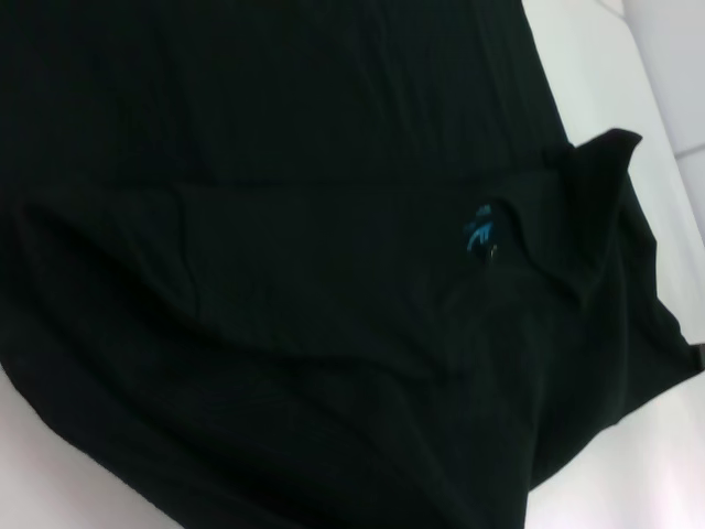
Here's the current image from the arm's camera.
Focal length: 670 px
Prompt: the surface at column 594, row 86 vs the surface at column 166, row 219, which is further away
Response: The surface at column 594, row 86

Prompt: Any idea how far the shirt at column 277, row 277 is from the surface at column 455, row 255 in cm? No need to be exact.
Response: 15 cm

Prompt: Say which is more distant from the camera: the shirt at column 277, row 277 or the surface at column 75, row 144.
Response: The shirt at column 277, row 277

Prompt: Which is nearest the camera out of the surface at column 674, row 446 and the surface at column 358, row 75?
Response: The surface at column 358, row 75

Prompt: how much further back is the surface at column 455, row 255 compared to the surface at column 194, row 23
I need it in cm. No need to be exact.
Response: 11 cm

Prompt: Say how far the surface at column 166, row 219 is from the surface at column 674, row 446. I need it in cm. No need to be exact.
Response: 50 cm

Prompt: how far is it the surface at column 194, row 23 to the surface at column 358, row 75
I need it in cm. No need to be exact.
Response: 11 cm

